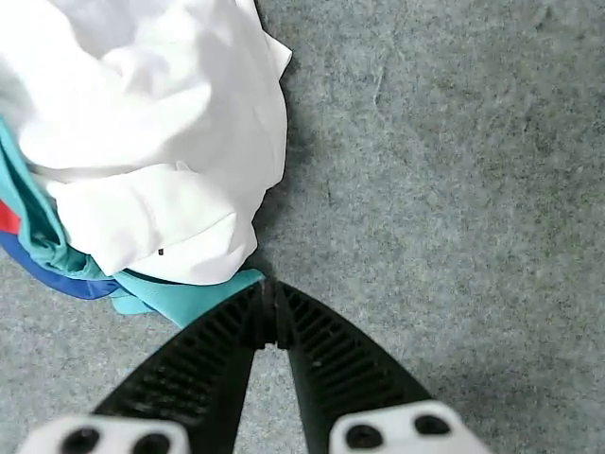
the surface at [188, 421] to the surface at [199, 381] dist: 1.0 cm.
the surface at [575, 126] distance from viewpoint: 25.8 cm.
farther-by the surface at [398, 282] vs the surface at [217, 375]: 18.5 cm.
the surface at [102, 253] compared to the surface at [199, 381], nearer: The surface at [199, 381].
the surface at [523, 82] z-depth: 26.1 cm.
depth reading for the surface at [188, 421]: 8.2 cm.
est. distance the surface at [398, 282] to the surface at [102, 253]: 18.1 cm.
